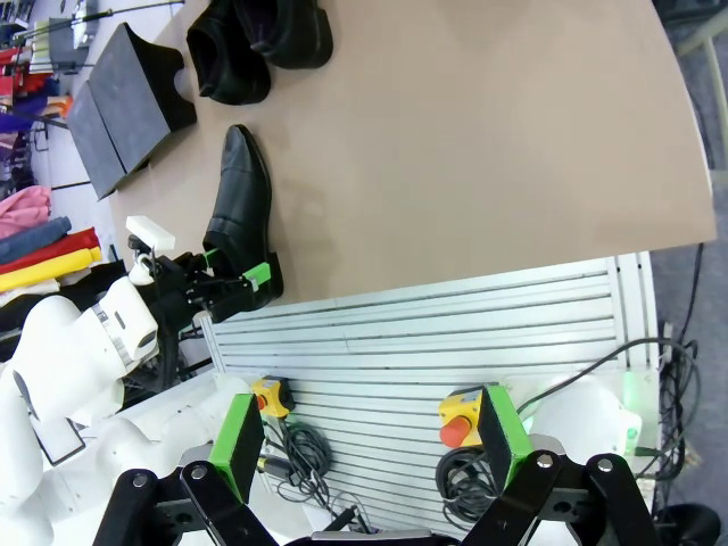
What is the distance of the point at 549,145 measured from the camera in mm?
349

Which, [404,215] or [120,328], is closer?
[120,328]

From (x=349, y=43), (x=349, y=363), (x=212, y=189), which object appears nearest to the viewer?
(x=349, y=43)

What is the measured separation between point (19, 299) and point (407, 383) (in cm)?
180.6

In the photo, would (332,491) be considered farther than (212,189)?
Yes

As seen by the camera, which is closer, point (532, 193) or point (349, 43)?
point (532, 193)

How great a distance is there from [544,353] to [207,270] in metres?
0.491

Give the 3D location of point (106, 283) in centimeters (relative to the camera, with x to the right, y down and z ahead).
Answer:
(-131.1, 1.2, 181.8)

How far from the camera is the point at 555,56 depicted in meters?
0.318

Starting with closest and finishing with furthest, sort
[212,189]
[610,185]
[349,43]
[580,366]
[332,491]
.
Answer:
[610,185] < [349,43] < [580,366] < [212,189] < [332,491]

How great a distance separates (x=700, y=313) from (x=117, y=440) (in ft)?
5.212

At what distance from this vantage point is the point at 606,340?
1.585 feet

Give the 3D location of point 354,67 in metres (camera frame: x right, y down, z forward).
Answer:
(-0.011, -0.255, 0.446)

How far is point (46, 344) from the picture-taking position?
13.75 inches

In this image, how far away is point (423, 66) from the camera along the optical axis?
0.398 meters

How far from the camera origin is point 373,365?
2.450ft

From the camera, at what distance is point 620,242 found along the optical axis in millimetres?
334

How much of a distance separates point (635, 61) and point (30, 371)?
2.204 feet

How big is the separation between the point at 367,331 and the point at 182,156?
0.478m

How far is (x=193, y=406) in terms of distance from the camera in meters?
0.905

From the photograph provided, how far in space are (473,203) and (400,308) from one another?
296 mm

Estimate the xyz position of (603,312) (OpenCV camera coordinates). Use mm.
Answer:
(316, 41, 478)

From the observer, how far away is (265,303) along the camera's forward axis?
22.99 inches
